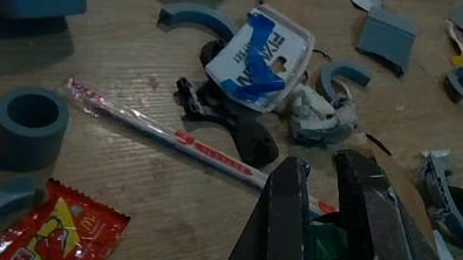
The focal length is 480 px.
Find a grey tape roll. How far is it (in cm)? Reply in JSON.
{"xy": [31, 115], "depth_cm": 20.6}
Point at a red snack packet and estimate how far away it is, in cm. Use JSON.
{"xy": [46, 259], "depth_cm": 18.0}
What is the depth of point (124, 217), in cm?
20.8
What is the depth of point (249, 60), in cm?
30.8
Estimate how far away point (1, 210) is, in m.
0.183
